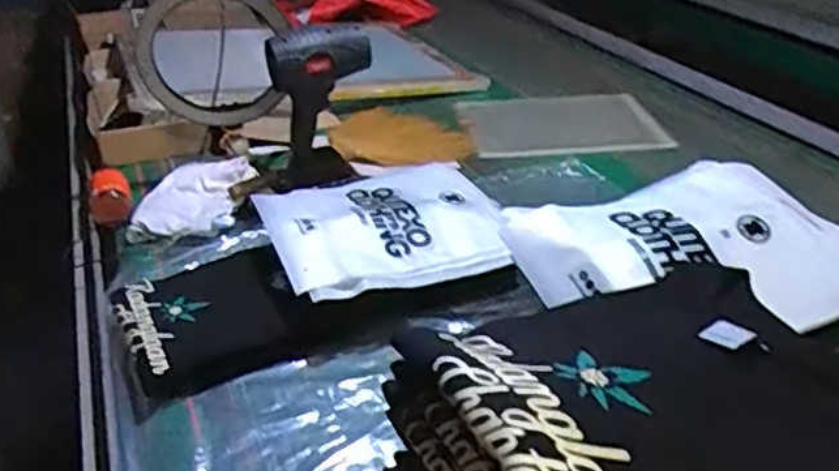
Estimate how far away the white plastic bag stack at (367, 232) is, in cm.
105.8
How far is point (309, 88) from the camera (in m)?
1.15
